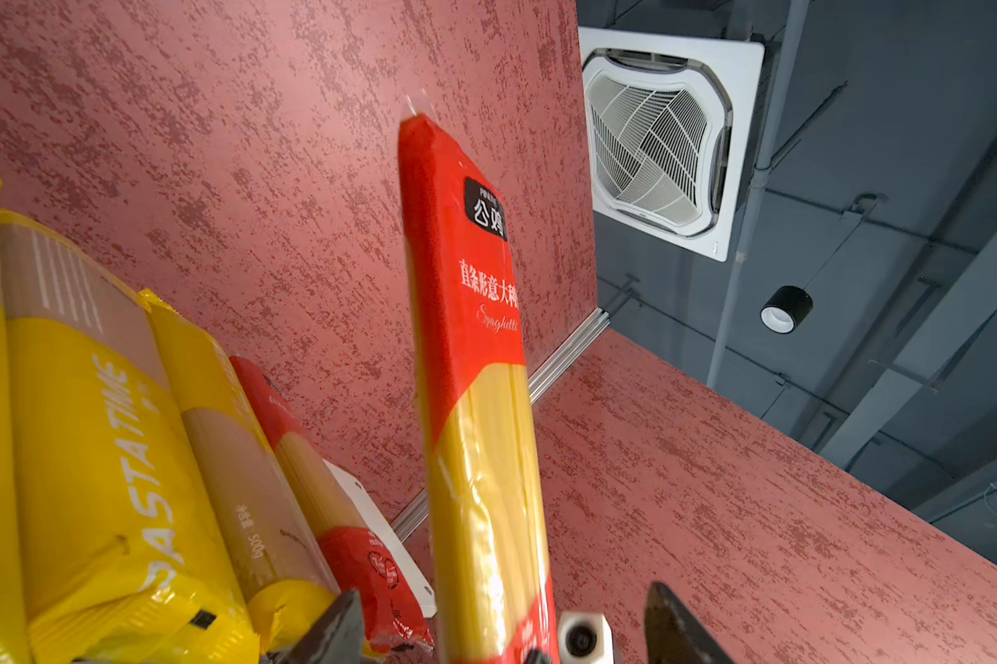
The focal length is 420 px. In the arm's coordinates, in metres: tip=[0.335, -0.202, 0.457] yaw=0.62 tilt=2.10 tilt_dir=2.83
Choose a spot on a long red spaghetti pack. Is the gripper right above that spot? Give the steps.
Long red spaghetti pack: at (473, 386)
Where the gripper would land: below the picture
Error right in the picture ≈ -0.056 m
Error up in the picture ≈ 0.060 m
Picture right, in the arm's axes = (cos(yaw), sin(yaw)) = (cos(0.62), sin(0.62)) = (0.814, 0.581)
Picture up, in the arm's axes = (-sin(yaw), cos(yaw)) = (-0.581, 0.814)
Move = error right × picture right + error up × picture up = -0.056 × (0.814, 0.581) + 0.060 × (-0.581, 0.814) = (-0.080, 0.016) m
New position = tip + move = (0.335, -0.202) + (-0.080, 0.016) = (0.255, -0.186) m
Length of the move = √((-0.080)² + 0.016²) = 0.082 m
Lined up (within 0.02 m)? 0.082 ≥ 0.02, so no
